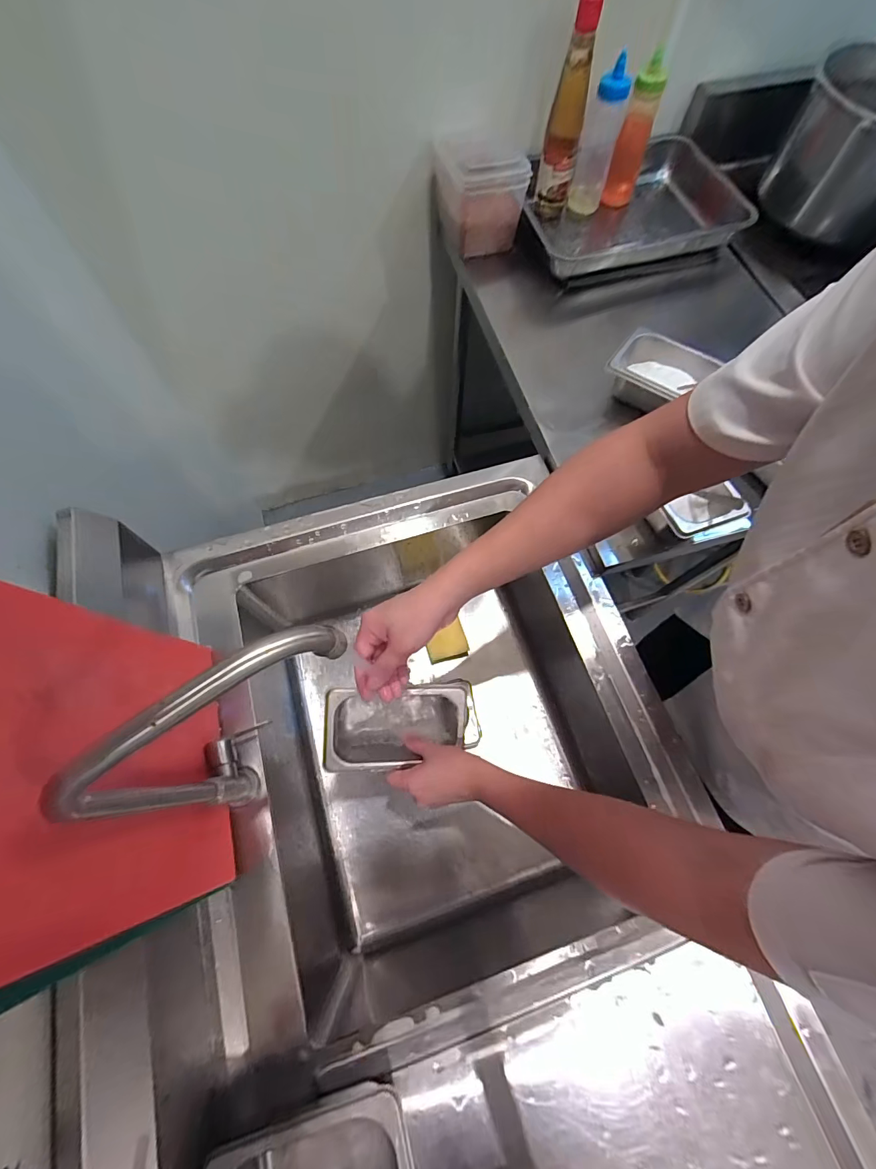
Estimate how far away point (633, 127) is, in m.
0.738
